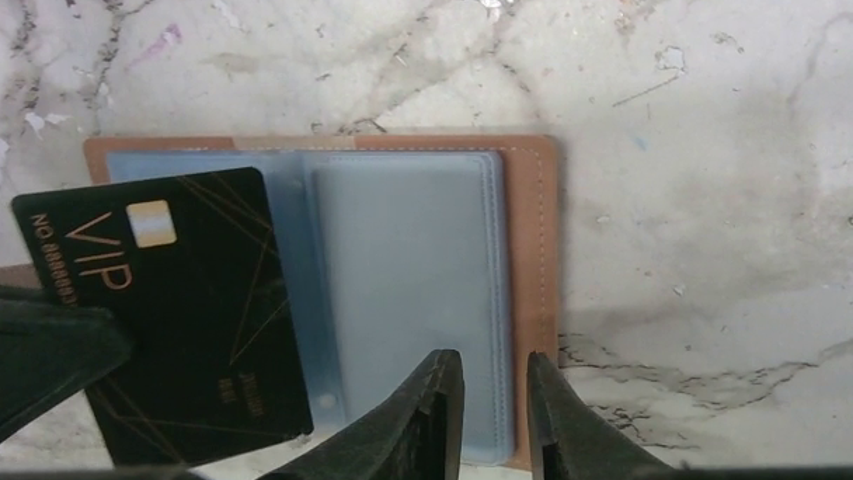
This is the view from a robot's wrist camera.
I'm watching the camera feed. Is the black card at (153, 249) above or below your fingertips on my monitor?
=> above
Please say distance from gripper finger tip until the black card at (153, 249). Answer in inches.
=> 3.5 inches
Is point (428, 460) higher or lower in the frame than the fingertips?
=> lower
